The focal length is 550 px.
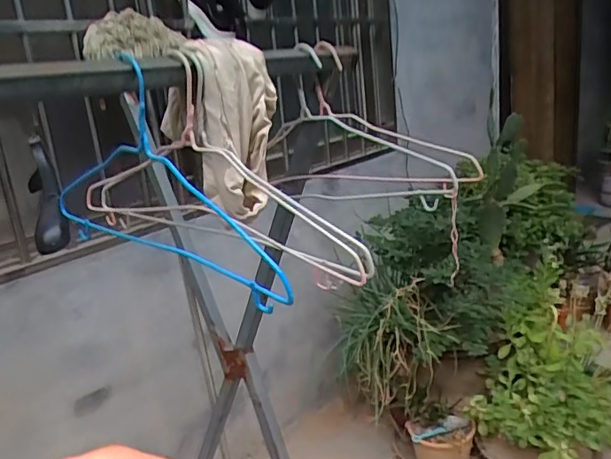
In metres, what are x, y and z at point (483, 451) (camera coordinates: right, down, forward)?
(0.539, 0.670, 1.661)

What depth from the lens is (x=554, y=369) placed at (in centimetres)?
163.0

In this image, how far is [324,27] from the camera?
5.966 feet

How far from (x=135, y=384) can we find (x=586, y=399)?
4.123 ft

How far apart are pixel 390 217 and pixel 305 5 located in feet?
2.474

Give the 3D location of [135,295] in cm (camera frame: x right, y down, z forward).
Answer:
(-43.2, 16.7, 139.1)

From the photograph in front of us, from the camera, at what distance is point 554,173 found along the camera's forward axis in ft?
8.088

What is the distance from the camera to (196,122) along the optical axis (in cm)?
61.1

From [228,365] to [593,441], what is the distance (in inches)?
43.97

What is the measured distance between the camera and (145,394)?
5.023ft

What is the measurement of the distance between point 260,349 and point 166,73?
145.8 centimetres

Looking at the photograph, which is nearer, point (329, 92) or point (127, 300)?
point (329, 92)

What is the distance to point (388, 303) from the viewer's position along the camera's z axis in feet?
5.637

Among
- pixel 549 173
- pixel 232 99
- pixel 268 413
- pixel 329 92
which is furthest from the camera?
pixel 549 173

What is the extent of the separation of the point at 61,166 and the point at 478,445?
1399mm

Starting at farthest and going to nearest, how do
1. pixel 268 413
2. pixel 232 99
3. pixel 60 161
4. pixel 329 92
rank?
pixel 60 161, pixel 268 413, pixel 329 92, pixel 232 99

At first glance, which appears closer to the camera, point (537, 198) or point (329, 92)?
point (329, 92)

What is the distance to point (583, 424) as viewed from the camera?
5.080 ft

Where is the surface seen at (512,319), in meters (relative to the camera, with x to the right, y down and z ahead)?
(0.656, 0.285, 1.743)

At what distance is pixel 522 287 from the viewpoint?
189.0 centimetres

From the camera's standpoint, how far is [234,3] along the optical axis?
1560 mm

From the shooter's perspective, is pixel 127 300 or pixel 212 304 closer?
pixel 212 304

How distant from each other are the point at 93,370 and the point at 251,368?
1.871ft
